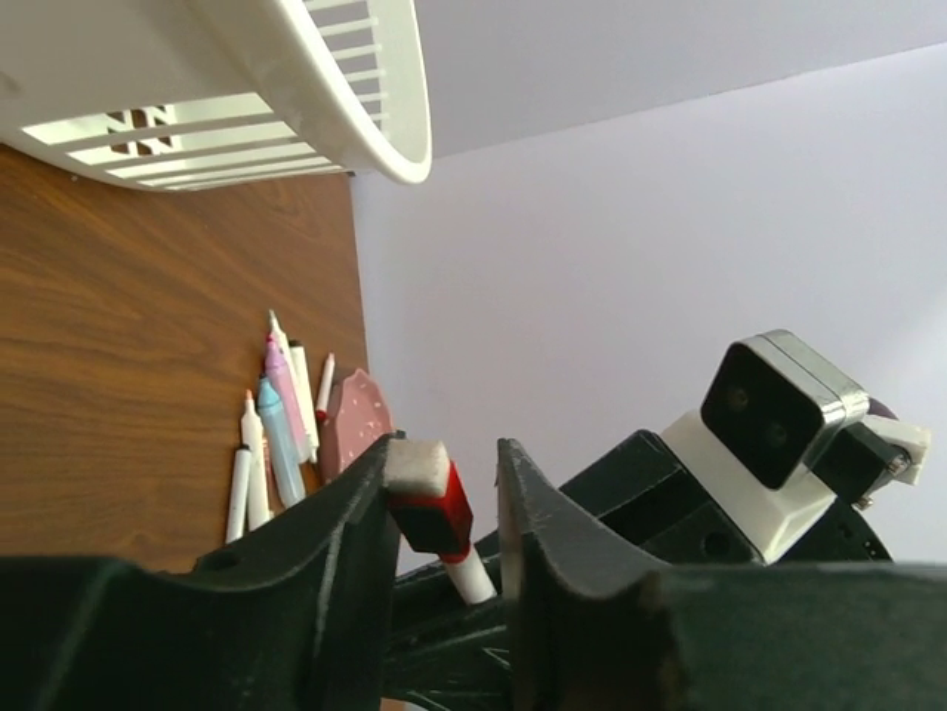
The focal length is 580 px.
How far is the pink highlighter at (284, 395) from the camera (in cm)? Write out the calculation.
Real size: about 10.1 cm
Opposite edges: (269, 336), (301, 461)
Apparent size = sqrt((301 - 269)^2 + (461 - 336)^2) = 129 px
Depth = focal length * real size / apparent size = 580 * 10.1 / 129 = 45.4 cm
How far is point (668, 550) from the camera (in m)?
0.180
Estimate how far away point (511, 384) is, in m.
0.742
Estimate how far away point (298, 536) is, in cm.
8.4
